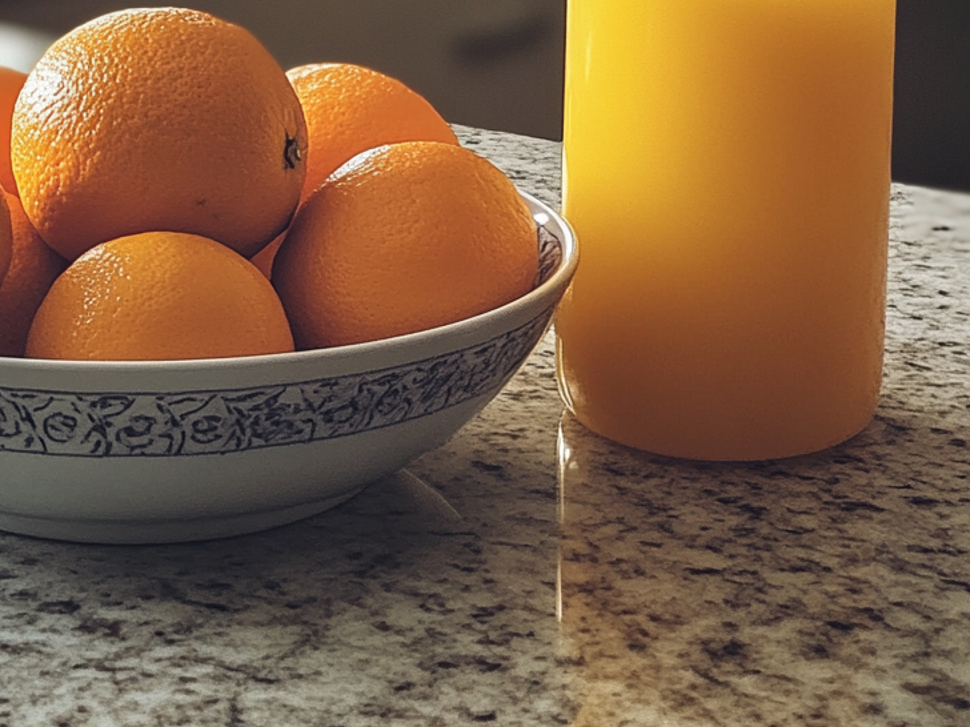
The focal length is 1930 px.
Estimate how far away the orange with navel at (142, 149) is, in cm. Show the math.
Edges: (11, 133), (307, 133)
Physical size ~ 9.2 cm
Size in pixels = 307 - 11 = 296 px
Distance from the camera = focal length * physical size / size in pixels = 1930 * 9.2 / 296 = 60.0 cm
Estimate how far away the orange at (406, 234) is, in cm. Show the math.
Edges: (272, 265), (539, 265)
Physical size ~ 8.1 cm
Size in pixels = 539 - 272 = 267 px
Distance from the camera = focal length * physical size / size in pixels = 1930 * 8.1 / 267 = 58.6 cm
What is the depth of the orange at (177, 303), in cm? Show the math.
Edges: (29, 330), (291, 330)
Physical size ~ 7.5 cm
Size in pixels = 291 - 29 = 262 px
Distance from the camera = focal length * physical size / size in pixels = 1930 * 7.5 / 262 = 55.2 cm
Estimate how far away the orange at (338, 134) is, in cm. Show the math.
Edges: (251, 259), (446, 122)
Physical size ~ 8.4 cm
Size in pixels = sqrt((446 - 251)**2 + (259 - 122)**2) = 238 px
Distance from the camera = focal length * physical size / size in pixels = 1930 * 8.4 / 238 = 68.1 cm
